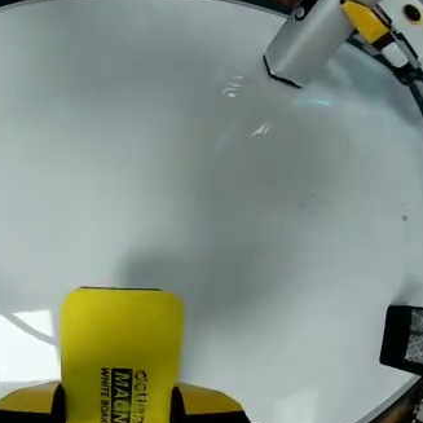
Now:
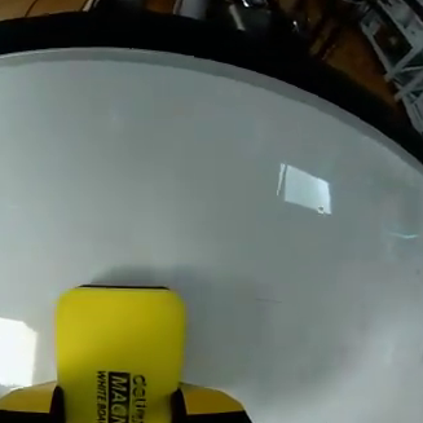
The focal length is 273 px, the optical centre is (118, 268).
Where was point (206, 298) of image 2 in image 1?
[257, 69]
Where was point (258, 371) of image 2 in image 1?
[295, 100]
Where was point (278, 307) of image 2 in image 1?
[287, 76]
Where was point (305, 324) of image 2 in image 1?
[303, 84]
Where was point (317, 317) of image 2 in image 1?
[307, 83]
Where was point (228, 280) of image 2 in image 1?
[262, 64]
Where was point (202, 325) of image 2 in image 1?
[261, 78]
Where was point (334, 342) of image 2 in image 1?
[322, 96]
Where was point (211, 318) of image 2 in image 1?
[263, 76]
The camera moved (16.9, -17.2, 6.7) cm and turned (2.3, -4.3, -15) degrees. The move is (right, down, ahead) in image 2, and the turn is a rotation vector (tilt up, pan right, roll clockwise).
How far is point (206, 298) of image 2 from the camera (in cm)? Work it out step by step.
Match in image 1: (257, 69)
Lens distortion: too large to triangulate
Depth by eye ≈ 13.0 cm
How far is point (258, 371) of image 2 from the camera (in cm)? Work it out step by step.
Match in image 1: (295, 100)
Lens distortion: too large to triangulate
Depth by eye ≈ 12.6 cm
